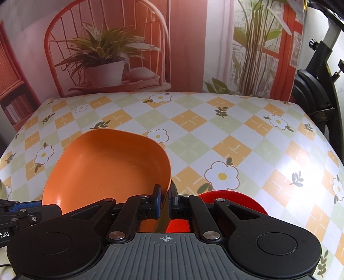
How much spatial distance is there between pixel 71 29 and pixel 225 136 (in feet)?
1.700

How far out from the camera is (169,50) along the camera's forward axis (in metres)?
0.431

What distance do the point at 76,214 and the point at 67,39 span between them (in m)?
0.530

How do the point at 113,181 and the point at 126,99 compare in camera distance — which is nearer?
the point at 113,181

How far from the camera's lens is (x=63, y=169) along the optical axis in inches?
6.40

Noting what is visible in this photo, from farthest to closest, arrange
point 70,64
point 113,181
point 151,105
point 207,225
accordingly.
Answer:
point 70,64, point 151,105, point 113,181, point 207,225

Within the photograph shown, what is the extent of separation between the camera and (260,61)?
0.428m

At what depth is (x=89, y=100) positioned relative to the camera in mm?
424

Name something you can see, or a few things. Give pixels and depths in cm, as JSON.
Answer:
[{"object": "orange bowl", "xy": [112, 168], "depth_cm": 18.0}, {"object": "red dish", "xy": [241, 198], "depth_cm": 15.9}, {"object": "flowered tablecloth", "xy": [225, 129], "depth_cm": 31.0}]

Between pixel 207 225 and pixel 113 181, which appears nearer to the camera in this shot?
pixel 207 225

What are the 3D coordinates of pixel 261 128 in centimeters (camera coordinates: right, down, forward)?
(21.5, -4.9, 30.9)

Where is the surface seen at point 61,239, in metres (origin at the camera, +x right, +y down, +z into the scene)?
(-0.040, 0.034, 0.046)

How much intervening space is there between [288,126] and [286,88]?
12.26 inches

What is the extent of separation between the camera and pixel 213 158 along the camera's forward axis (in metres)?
0.265

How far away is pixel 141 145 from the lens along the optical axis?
17.2 cm

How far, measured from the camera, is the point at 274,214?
0.619 ft

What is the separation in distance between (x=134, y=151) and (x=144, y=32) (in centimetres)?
40.0

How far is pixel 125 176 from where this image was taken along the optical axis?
17.4 cm
